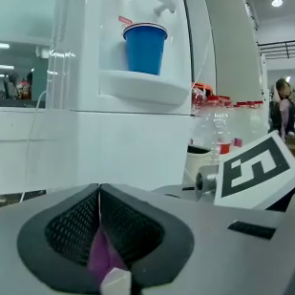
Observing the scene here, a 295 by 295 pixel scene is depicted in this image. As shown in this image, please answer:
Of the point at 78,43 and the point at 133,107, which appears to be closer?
the point at 78,43

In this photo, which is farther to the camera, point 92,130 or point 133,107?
point 133,107

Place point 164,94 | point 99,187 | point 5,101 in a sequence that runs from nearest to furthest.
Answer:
point 99,187 → point 164,94 → point 5,101

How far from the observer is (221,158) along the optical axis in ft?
2.70

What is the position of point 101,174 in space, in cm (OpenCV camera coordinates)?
(-6.4, 4.2, 20.5)

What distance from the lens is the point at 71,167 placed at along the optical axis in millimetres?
190

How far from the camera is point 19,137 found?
32.4 centimetres

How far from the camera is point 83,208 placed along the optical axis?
0.09 metres

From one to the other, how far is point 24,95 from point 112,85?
760 millimetres

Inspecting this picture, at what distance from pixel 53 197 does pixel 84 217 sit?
0.02 meters

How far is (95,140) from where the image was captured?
183 mm

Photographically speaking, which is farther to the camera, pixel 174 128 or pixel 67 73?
pixel 174 128

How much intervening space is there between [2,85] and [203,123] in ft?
4.04

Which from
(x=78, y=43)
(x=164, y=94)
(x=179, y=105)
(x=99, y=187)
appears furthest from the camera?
(x=179, y=105)

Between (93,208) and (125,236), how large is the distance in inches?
1.15

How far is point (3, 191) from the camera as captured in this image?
0.32m

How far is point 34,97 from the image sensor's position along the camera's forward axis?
613 millimetres

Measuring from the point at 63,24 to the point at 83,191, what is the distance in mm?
303

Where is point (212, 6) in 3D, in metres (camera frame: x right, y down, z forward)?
(0.837, -1.394, 1.131)

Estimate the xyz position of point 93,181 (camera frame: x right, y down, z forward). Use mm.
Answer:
(-74, 50, 197)

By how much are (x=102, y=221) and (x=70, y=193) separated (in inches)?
1.51

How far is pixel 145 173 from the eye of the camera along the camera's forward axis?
10.83 inches

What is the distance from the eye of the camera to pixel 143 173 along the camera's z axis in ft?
0.89
